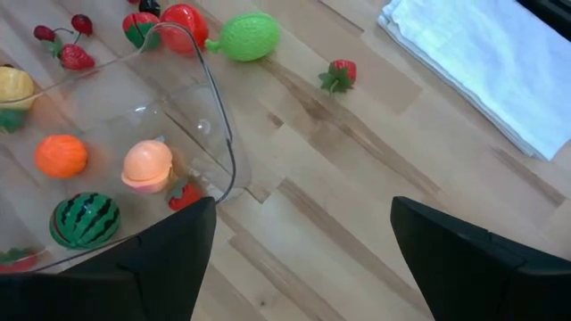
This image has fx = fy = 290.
**What's the z-distance of the lone strawberry seen at x=339, y=73 from the camera (cm)?**
31.0 centimeters

**Quick one: depth of the spot at pixel x=390, y=73 (cm)?**
33.2 centimeters

**Need to know the nearer one: the spot at pixel x=87, y=302 or the spot at pixel x=159, y=100.**
the spot at pixel x=87, y=302

**Between the spot at pixel x=390, y=73 and the lone strawberry seen at x=339, y=73, how far is it (cm)?**
6.7 centimeters

**Camera-to-spot at pixel x=569, y=168 range (cm)?**
29.9 centimeters

**From the camera's point of view, which is nearer: the spot at pixel x=173, y=98 or the spot at pixel x=186, y=236?**
the spot at pixel x=186, y=236

**Guess how far the spot at pixel x=335, y=73 is from the lens. (Unit: cm)**
31.2 centimeters

